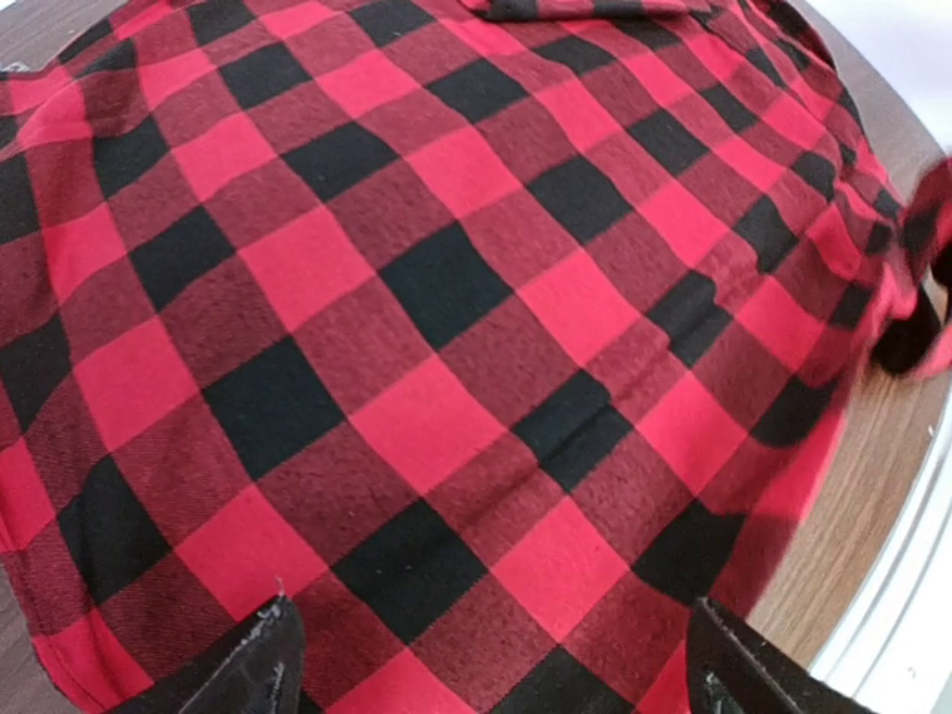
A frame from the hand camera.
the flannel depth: 18.8 centimetres
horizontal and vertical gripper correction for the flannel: 2.0 centimetres to the left, then 2.7 centimetres up
